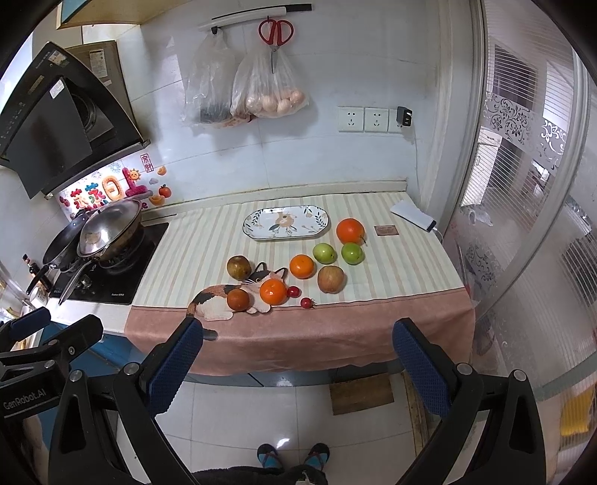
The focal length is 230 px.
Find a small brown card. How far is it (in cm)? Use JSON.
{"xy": [386, 230], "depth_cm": 70.9}
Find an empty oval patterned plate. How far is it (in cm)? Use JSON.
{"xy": [258, 231], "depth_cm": 74.8}
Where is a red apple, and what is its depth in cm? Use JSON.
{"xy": [330, 279], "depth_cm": 54.1}
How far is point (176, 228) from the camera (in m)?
0.830
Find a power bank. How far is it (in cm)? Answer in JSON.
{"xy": [413, 215], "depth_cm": 73.4}
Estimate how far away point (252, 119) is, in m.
0.620
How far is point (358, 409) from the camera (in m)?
0.814
